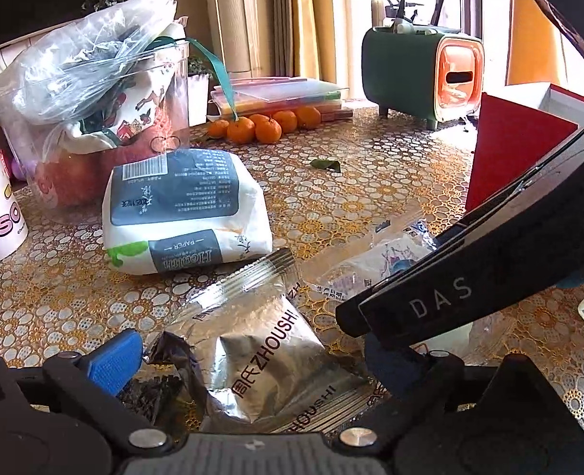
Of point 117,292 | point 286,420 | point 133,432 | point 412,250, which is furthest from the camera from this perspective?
point 117,292

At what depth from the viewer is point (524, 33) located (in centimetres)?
60.0

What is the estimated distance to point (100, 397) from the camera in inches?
2.63

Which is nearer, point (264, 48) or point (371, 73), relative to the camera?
point (371, 73)

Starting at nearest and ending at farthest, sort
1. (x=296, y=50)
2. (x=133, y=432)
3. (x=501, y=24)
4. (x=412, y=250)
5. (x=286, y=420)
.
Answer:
(x=133, y=432)
(x=286, y=420)
(x=412, y=250)
(x=296, y=50)
(x=501, y=24)

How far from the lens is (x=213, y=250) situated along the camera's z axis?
0.773 ft

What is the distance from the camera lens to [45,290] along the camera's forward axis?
0.230 metres

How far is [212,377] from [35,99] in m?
0.284

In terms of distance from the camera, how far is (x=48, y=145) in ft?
0.879

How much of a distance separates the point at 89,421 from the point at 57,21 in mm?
1863

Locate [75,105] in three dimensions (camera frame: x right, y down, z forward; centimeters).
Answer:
(-19.3, -12.3, 26.8)

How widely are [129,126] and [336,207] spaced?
20.2cm

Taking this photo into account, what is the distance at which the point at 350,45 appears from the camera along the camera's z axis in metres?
1.550

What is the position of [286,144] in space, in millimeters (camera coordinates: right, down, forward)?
(-5, -120, 452)

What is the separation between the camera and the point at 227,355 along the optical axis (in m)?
0.135

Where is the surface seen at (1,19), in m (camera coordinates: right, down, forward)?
(-1.282, -1.028, 0.998)

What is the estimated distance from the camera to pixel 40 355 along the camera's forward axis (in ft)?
0.584

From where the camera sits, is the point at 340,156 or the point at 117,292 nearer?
the point at 117,292

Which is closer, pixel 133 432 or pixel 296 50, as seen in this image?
pixel 133 432

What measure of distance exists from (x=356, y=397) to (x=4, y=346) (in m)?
0.228

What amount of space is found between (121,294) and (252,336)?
0.437 feet

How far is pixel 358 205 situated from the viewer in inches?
12.42

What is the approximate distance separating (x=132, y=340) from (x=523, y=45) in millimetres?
920
